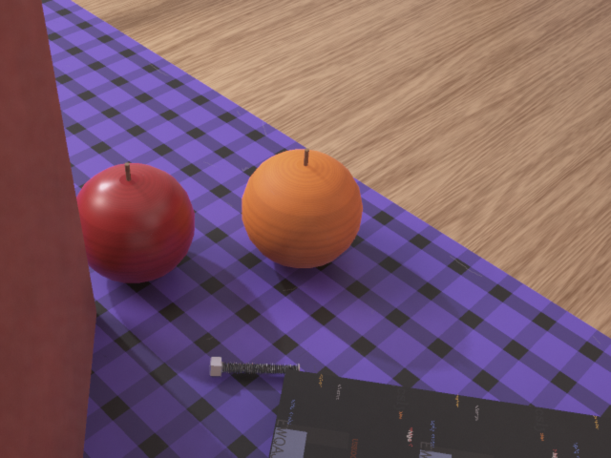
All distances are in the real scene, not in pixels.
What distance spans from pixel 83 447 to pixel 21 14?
19.6 centimetres

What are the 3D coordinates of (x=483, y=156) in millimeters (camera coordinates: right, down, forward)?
(420, -172, 1848)

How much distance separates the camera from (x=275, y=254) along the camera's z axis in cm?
42.5

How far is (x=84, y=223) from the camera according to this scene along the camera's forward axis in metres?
0.40

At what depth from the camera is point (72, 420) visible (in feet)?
1.08

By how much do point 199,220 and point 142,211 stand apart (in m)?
0.08

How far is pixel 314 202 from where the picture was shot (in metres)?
0.41

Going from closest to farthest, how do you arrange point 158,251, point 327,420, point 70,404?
point 70,404 → point 327,420 → point 158,251

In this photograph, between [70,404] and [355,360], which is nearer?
[70,404]

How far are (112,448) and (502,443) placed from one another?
0.18 m

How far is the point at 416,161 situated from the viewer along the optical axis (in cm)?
181.5

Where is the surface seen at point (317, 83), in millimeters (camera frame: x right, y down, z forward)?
(31, -378, 2035)

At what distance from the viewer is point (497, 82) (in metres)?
2.10

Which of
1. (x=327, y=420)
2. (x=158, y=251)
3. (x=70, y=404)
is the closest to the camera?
(x=70, y=404)

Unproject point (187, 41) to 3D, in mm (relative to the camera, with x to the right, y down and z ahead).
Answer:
(-324, -515, 2150)

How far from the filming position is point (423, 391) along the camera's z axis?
375 mm

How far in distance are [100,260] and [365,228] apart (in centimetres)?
16.3

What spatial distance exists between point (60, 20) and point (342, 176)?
343 millimetres

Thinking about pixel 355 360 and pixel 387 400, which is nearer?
pixel 387 400

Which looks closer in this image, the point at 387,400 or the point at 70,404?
the point at 70,404

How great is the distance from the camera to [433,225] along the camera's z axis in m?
1.66

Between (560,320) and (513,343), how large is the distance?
0.117 ft

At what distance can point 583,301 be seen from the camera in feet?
4.99
